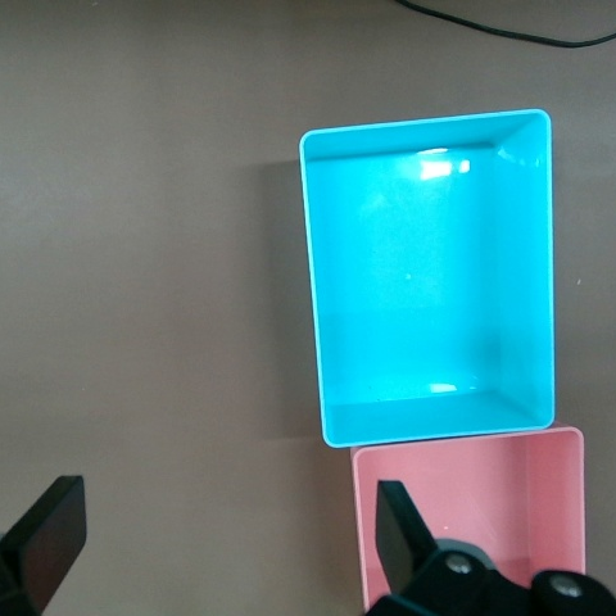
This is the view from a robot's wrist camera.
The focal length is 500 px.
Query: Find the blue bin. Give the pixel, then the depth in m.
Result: (x=427, y=126), 0.485 meters
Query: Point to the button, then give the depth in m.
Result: can't see any button
